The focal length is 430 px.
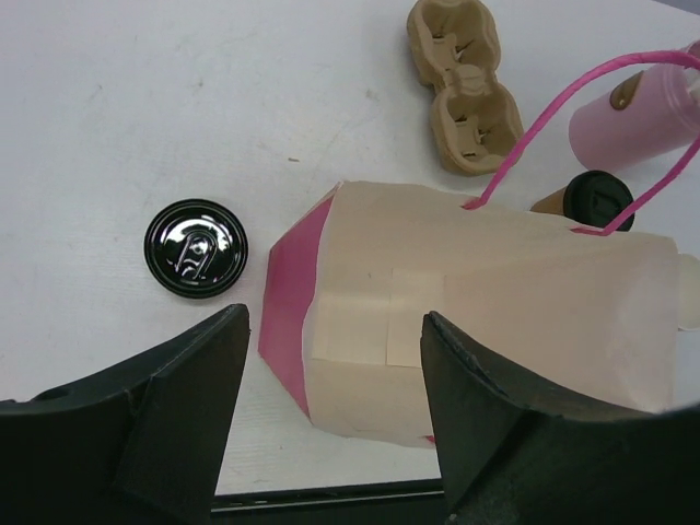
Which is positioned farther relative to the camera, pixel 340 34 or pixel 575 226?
pixel 340 34

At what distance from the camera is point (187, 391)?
95mm

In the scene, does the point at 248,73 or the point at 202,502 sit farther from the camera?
the point at 248,73

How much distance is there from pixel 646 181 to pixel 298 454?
61.9 centimetres

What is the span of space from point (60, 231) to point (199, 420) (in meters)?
0.384

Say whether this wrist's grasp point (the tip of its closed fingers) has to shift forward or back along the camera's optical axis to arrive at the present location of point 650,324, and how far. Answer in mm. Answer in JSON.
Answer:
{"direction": "forward", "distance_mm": 112}

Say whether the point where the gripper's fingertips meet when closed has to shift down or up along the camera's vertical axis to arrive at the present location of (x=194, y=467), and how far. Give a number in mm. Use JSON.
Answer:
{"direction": "down", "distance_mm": 30}

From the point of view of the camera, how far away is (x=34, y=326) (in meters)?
0.384

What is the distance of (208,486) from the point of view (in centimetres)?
11.0

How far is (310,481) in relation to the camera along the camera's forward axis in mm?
438

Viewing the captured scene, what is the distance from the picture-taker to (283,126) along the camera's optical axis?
475 millimetres

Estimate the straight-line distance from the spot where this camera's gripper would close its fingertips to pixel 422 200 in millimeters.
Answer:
98

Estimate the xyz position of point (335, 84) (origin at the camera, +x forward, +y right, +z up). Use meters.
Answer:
(0.500, -0.015, 0.213)

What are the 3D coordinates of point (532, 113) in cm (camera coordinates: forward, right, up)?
(58.1, 25.1, 21.0)

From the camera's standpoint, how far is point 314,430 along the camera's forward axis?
0.446m

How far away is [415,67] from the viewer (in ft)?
1.753

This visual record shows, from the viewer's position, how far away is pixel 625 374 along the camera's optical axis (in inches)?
10.50

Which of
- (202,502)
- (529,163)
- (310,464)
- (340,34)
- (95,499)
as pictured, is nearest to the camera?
(95,499)

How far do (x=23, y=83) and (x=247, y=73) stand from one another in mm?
212

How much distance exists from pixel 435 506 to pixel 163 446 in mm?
473

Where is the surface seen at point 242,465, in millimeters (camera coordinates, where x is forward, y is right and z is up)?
(421, -104, -195)

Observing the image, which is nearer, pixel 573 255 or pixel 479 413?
pixel 479 413

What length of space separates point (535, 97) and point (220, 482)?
0.608m

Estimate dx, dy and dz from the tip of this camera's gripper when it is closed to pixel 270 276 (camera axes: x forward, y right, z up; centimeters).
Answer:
(26.7, -6.9, 0.9)

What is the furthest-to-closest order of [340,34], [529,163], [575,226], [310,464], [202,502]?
[529,163]
[340,34]
[310,464]
[575,226]
[202,502]

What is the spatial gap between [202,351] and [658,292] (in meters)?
0.275

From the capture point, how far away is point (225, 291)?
43.6 cm
